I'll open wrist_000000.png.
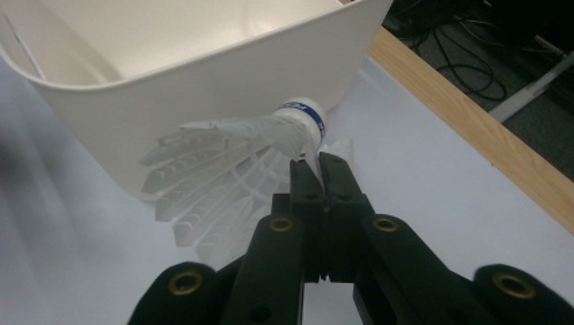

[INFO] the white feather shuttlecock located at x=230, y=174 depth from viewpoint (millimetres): 138
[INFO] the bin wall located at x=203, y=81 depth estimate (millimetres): 151
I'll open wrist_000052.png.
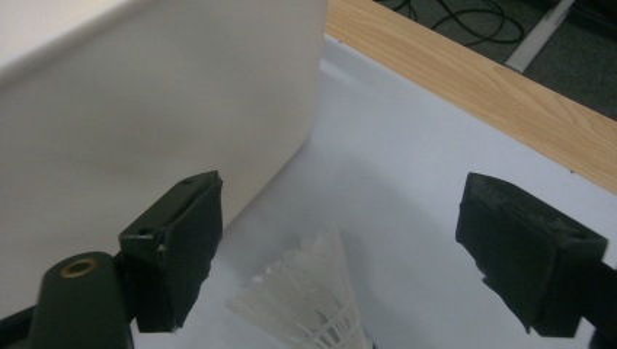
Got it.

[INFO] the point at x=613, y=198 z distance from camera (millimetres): 209
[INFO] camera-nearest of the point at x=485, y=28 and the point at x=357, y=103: point at x=357, y=103
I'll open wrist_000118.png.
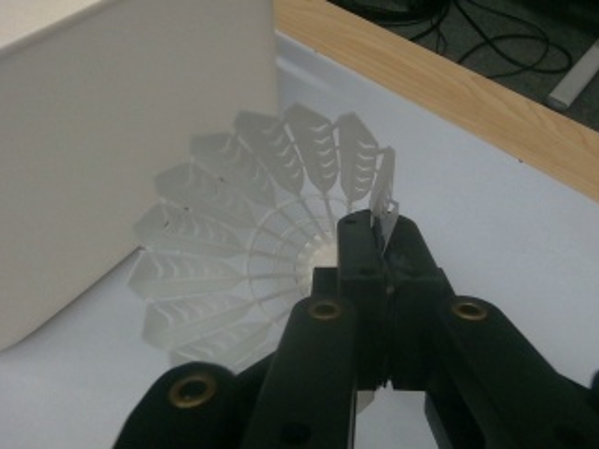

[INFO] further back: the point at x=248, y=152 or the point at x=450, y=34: point at x=450, y=34
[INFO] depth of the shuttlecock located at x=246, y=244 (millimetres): 172
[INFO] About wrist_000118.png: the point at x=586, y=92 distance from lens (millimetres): 1227
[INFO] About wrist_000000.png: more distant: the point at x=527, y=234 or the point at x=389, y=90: point at x=389, y=90
